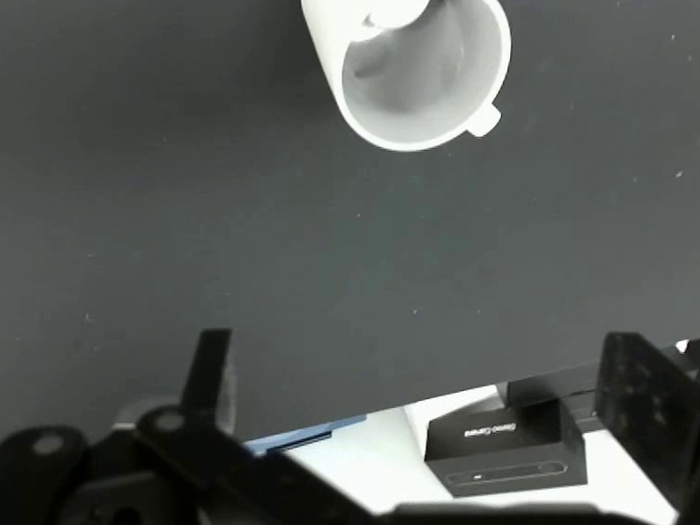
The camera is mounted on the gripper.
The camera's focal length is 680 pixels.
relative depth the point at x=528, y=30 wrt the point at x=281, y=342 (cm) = -12.2
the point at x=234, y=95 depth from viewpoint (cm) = 44.6
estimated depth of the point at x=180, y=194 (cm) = 48.0
